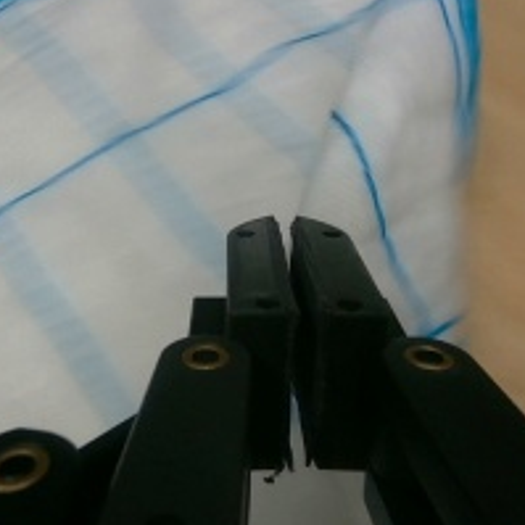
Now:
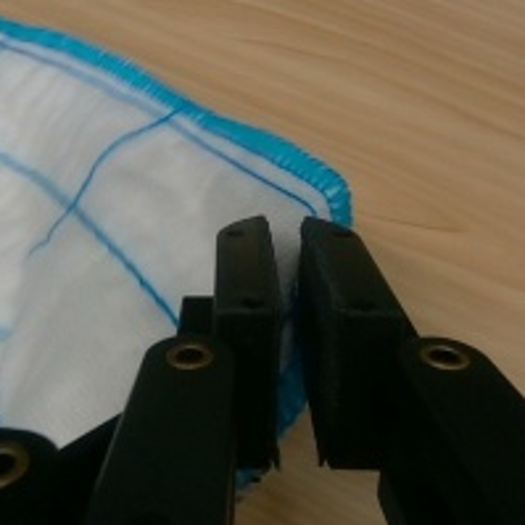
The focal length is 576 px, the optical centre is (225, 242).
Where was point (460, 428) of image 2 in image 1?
on the gripper
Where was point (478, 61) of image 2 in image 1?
out of view
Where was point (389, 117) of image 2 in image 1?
out of view
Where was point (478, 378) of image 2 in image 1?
on the gripper
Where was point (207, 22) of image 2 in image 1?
out of view
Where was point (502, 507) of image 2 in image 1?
on the gripper
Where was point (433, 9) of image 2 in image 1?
out of view
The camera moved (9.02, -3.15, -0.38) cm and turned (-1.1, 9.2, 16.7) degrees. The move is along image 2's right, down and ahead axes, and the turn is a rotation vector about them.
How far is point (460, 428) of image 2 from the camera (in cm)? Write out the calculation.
Same point in image 1: it moves with the camera, so can't triangulate
Depth ≈ 6.0 cm
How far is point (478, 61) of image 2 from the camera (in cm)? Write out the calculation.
Same point in image 1: out of view, so can't triangulate
Depth ≈ 22.6 cm
